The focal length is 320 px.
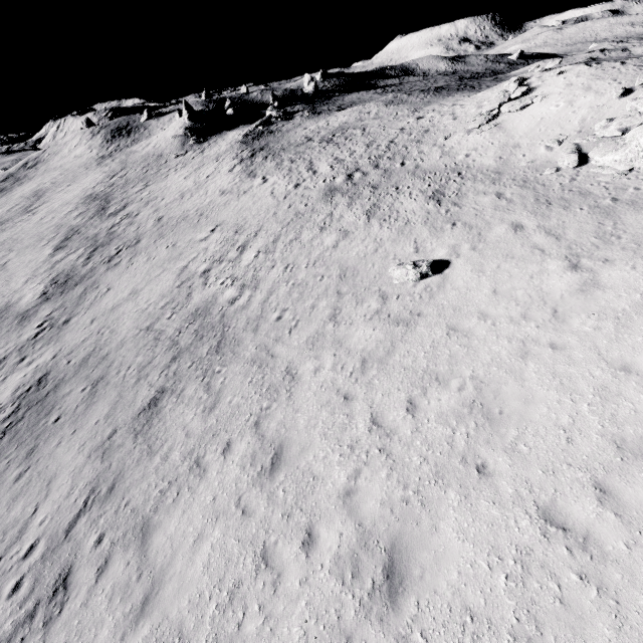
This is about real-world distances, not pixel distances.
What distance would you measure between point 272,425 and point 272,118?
5189cm

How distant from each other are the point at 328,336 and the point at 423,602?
27.8 ft

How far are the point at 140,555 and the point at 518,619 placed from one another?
884cm

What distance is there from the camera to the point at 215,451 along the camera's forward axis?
10.5m

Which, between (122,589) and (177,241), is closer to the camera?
(122,589)

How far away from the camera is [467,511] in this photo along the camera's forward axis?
657 centimetres

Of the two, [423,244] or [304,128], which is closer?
[423,244]

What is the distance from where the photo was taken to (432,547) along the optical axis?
6.35 metres

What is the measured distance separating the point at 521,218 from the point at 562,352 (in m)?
7.62

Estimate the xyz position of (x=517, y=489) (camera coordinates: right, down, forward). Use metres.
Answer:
(3.99, 3.42, 6.53)

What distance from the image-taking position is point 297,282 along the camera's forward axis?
1642 centimetres

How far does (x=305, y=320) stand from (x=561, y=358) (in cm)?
892

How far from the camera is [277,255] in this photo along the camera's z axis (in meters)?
19.1

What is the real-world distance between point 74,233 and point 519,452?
40.1 m

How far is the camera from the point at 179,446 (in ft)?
36.5

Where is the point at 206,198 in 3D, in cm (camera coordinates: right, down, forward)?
(-1073, -1148, 2998)

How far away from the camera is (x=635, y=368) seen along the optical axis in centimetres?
748

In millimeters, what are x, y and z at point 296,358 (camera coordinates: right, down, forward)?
(-952, 1419, 12438)

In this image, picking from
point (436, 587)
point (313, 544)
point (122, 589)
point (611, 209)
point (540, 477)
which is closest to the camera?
point (436, 587)

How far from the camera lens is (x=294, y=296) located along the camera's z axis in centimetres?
1559

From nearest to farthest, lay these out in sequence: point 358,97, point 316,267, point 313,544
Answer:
point 313,544
point 316,267
point 358,97

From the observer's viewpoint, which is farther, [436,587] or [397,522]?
[397,522]

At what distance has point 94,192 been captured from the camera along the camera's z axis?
143ft
